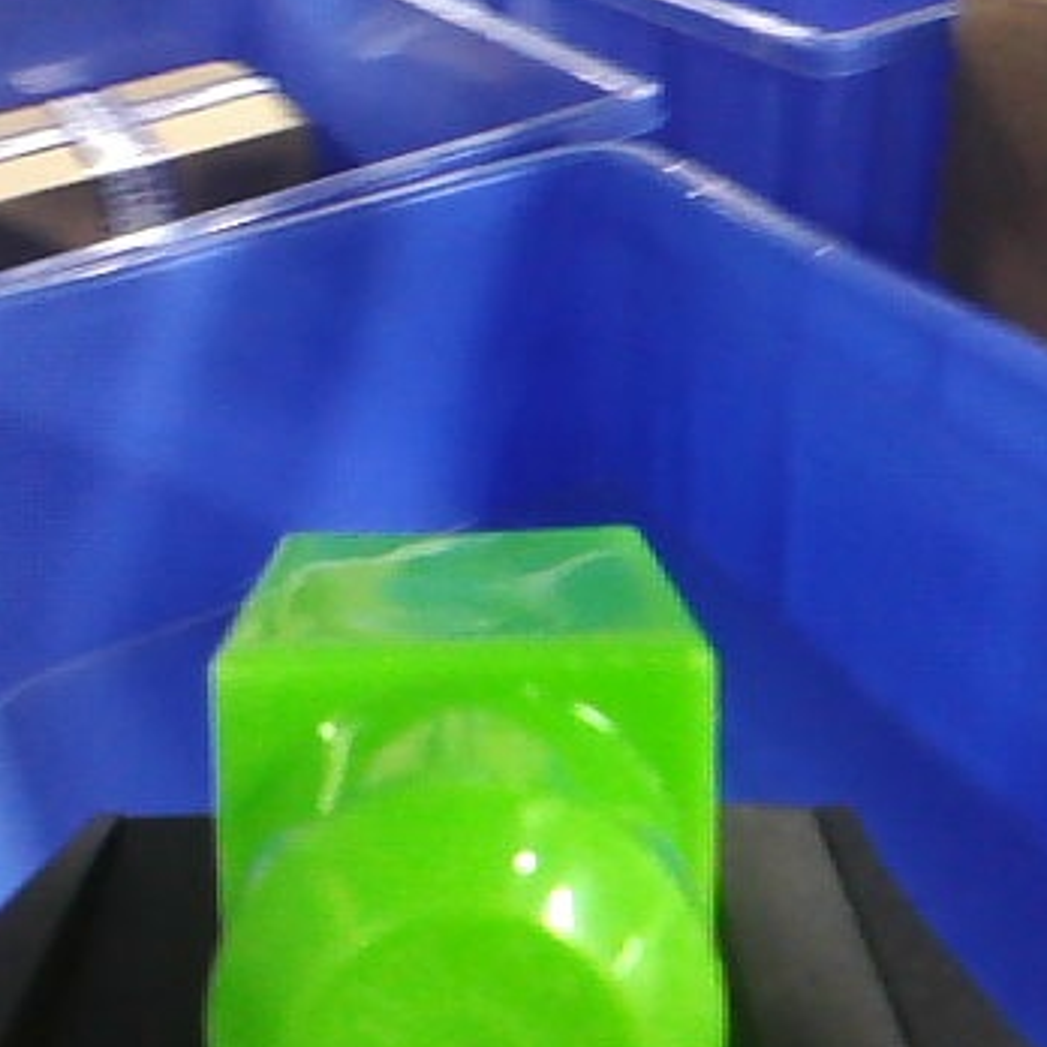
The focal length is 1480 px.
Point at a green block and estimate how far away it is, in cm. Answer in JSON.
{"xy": [467, 991], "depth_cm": 8.0}
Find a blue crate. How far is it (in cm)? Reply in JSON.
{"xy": [413, 85], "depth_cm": 81.8}
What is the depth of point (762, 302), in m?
0.540
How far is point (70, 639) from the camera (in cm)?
59.0
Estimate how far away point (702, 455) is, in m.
0.609
